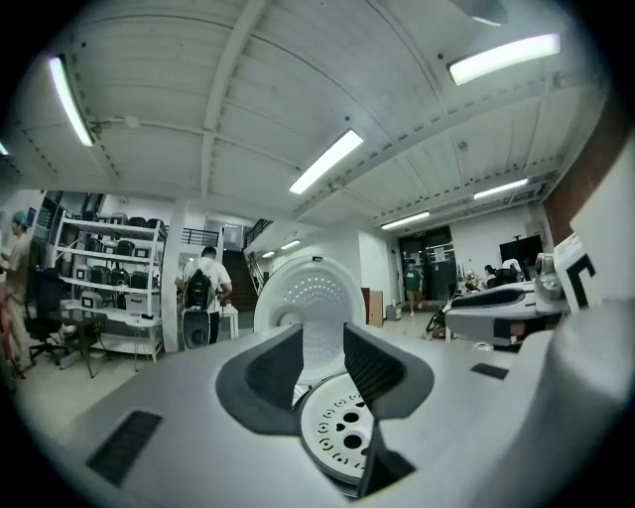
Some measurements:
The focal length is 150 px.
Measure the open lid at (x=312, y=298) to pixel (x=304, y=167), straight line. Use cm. 228.1 cm
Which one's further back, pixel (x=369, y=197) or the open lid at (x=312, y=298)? pixel (x=369, y=197)
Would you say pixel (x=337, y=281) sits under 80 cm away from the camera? yes
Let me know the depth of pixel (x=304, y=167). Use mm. 2095 mm
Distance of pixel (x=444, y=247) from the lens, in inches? 152.3 in
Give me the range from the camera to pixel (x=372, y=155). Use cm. 186.3 cm
